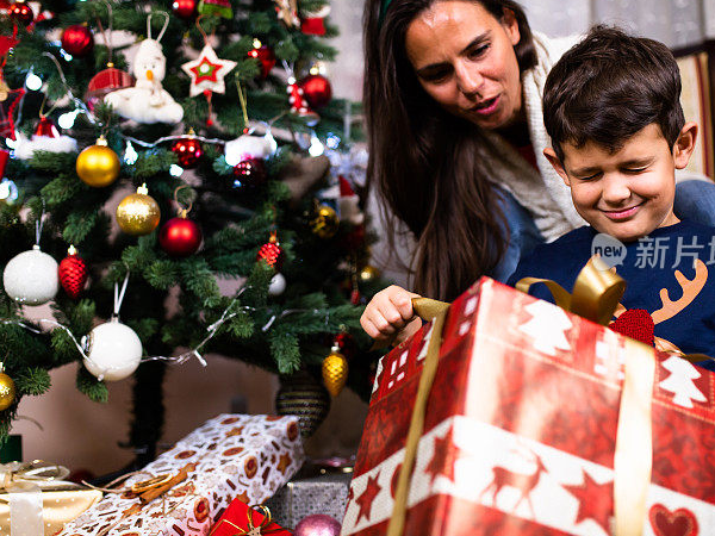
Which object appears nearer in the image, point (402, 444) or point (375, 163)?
point (402, 444)

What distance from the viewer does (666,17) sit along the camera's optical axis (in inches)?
80.2

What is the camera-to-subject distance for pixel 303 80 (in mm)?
1598

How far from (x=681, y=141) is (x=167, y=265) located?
2.89ft

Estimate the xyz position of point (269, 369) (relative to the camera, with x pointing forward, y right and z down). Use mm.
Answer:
(1479, -180, 210)

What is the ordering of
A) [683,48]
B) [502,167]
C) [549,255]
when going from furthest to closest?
[683,48], [502,167], [549,255]

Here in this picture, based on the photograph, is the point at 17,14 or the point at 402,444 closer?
the point at 402,444

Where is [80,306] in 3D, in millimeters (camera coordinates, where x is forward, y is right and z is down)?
(1232, -473, 66)

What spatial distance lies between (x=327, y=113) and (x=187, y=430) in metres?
0.99

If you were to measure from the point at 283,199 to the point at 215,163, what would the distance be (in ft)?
0.49

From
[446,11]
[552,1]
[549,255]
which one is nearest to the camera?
[549,255]

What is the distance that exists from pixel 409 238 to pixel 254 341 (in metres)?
0.61

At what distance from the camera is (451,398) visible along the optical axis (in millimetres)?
563

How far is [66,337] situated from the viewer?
1222 mm

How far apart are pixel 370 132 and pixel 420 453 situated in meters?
0.96

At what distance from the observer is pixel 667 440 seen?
0.57m

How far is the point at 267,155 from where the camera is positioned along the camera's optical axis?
55.6 inches

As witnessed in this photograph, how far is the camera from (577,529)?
545 millimetres

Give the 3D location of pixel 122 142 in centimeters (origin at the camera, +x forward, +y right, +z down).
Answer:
(141, -46, -25)

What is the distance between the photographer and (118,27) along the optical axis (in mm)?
1417

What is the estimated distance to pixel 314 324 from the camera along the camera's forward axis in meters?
1.36

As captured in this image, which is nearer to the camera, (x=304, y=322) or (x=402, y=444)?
(x=402, y=444)

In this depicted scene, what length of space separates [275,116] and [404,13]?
1.28 ft
